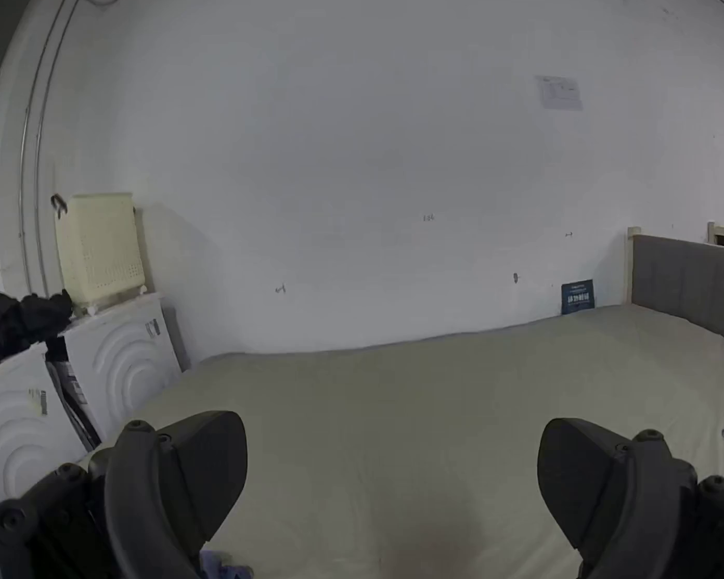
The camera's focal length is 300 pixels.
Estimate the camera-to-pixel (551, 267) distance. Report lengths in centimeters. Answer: Around 107.2 centimetres.
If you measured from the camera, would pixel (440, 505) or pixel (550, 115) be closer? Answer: Should be pixel (440, 505).
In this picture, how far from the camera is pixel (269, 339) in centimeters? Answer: It's roughly 128.2 centimetres from the lens.
